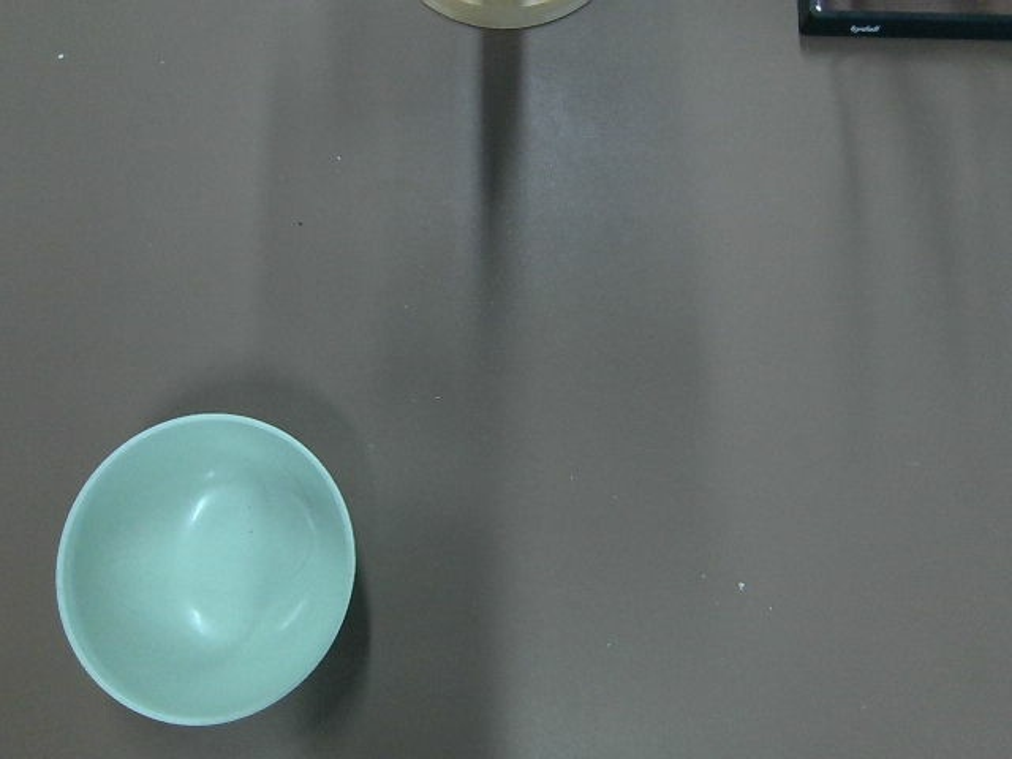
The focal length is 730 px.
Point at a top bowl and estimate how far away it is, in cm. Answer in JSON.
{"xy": [206, 560], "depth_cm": 37.5}
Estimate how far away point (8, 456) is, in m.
0.392
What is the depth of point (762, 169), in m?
0.410
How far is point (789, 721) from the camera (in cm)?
36.0
